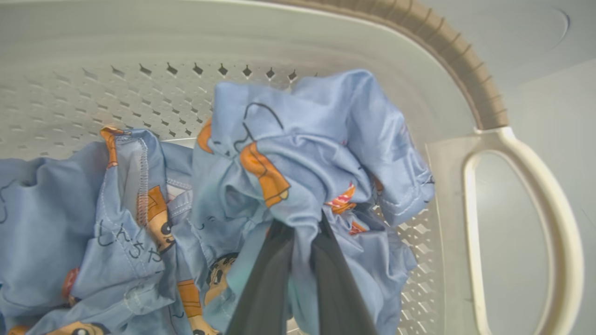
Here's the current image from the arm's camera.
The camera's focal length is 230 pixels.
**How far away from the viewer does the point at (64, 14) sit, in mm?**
91 mm

